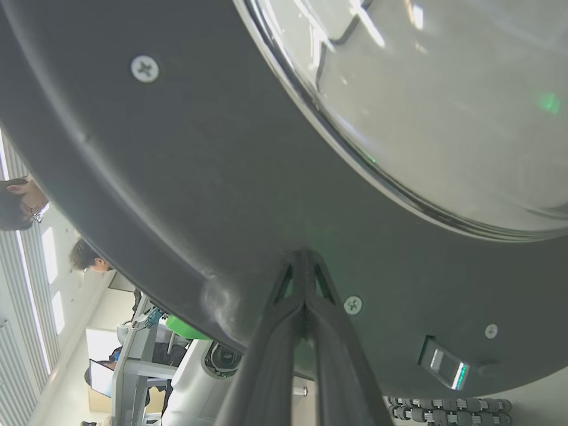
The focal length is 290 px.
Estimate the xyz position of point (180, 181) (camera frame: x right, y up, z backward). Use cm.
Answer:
(-3.5, 1.1, -9.9)

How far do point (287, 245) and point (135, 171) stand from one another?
57 millimetres

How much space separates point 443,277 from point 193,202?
10.9cm

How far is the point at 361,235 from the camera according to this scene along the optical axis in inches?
4.60

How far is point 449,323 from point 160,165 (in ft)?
0.45

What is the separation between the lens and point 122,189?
0.10 m

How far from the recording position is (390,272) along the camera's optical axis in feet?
0.39

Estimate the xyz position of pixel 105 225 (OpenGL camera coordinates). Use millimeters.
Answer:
(-57, -4, -94)

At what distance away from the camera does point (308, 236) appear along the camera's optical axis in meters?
0.11

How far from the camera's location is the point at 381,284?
11.8 centimetres

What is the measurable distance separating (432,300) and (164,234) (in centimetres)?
11.2

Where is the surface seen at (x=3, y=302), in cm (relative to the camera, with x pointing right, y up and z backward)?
(-194.7, -62.2, -200.7)

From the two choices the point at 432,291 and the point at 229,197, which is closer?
the point at 229,197

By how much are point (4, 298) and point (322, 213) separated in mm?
2786

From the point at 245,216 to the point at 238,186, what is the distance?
0.036 feet

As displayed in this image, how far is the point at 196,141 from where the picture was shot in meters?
0.10

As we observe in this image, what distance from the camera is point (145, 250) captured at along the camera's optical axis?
3.84 inches

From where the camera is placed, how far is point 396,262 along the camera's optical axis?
12.0 cm

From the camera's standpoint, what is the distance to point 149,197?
0.10 meters
